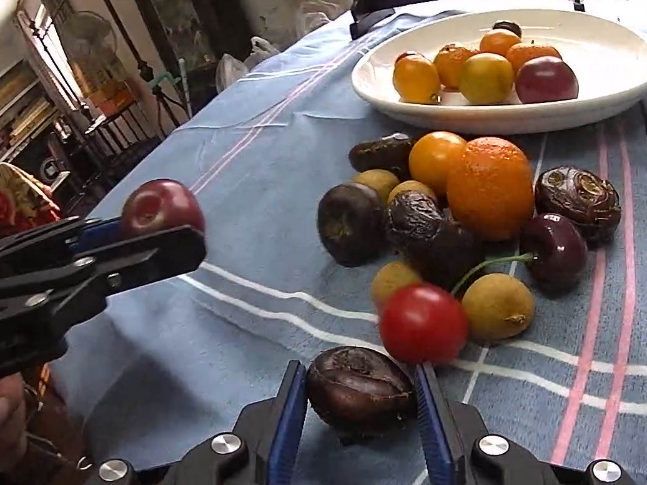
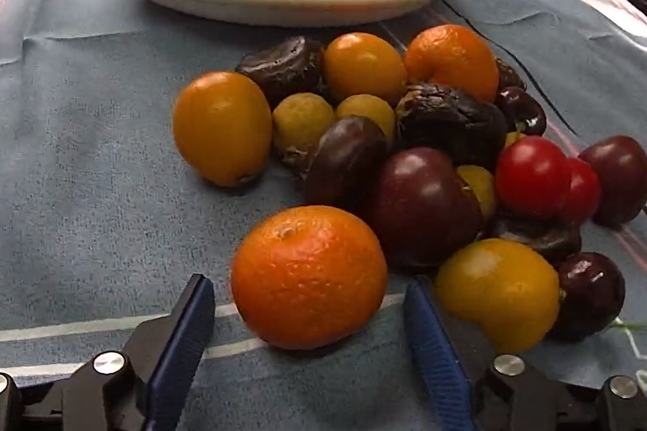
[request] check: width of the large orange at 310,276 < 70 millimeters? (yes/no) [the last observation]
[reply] Yes.
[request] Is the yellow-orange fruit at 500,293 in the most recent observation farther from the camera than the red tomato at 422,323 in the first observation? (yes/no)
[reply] No.
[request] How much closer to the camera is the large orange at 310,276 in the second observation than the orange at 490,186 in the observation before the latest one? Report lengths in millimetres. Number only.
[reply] 45
